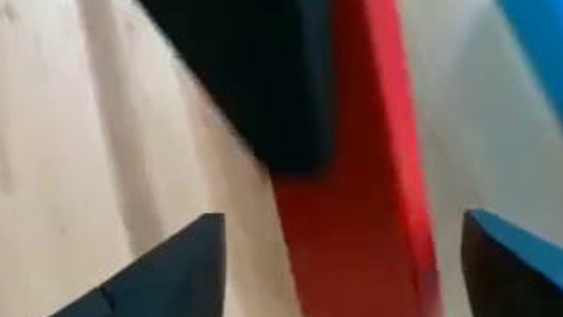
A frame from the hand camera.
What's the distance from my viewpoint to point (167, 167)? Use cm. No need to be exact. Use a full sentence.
The camera is separated from point (167, 167) by 30 cm.
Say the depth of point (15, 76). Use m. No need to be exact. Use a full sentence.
Point (15, 76) has a depth from the camera of 0.31 m.
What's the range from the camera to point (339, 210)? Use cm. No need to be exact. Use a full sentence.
The z-distance from the camera to point (339, 210) is 10 cm.
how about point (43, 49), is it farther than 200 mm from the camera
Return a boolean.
true
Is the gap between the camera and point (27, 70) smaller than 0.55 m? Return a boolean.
true
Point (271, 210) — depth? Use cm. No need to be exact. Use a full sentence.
Relative to the camera, point (271, 210) sits at a depth of 29 cm.
